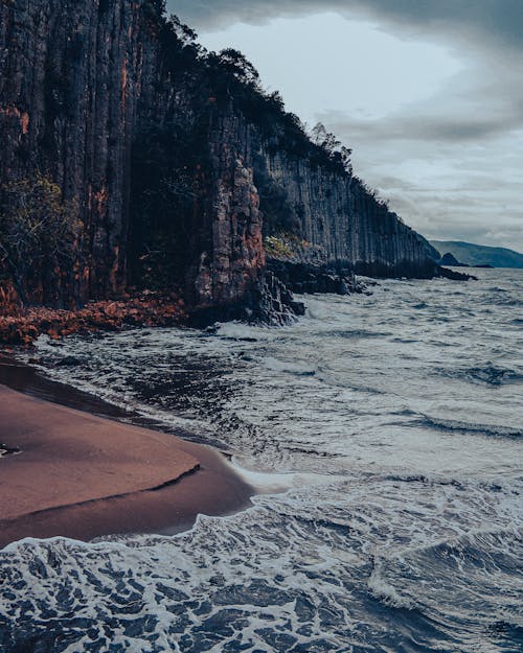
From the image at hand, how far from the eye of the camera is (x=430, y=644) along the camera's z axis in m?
3.88

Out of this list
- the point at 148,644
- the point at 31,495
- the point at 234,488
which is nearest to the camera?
the point at 148,644

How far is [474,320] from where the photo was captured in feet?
103

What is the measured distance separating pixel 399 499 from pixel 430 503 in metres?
0.39

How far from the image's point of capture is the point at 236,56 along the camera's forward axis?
44531 mm

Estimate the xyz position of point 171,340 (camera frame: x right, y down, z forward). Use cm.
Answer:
(-344, 52, 1902)

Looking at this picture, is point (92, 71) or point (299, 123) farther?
point (299, 123)

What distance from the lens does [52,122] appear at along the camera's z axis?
20688mm

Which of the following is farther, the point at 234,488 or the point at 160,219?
the point at 160,219

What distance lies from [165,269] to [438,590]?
2168 centimetres

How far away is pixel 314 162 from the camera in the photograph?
62.1 meters

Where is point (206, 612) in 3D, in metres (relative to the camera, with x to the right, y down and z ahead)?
(-0.44, 2.30, 4.02)

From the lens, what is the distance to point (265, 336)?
21141 millimetres

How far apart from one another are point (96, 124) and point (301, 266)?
2372 centimetres

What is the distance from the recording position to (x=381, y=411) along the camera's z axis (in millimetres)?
10617

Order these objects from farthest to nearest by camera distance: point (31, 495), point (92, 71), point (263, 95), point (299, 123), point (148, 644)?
point (299, 123) > point (263, 95) > point (92, 71) > point (31, 495) > point (148, 644)

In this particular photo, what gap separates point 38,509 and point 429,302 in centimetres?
4165

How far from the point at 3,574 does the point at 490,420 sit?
359 inches

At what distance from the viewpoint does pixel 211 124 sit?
86.5ft

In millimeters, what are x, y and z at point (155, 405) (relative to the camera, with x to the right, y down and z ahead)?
(-2171, 1626, 10242)

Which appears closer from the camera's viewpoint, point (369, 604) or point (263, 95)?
point (369, 604)

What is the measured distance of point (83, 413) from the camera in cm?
861

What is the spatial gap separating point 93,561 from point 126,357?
10904 millimetres
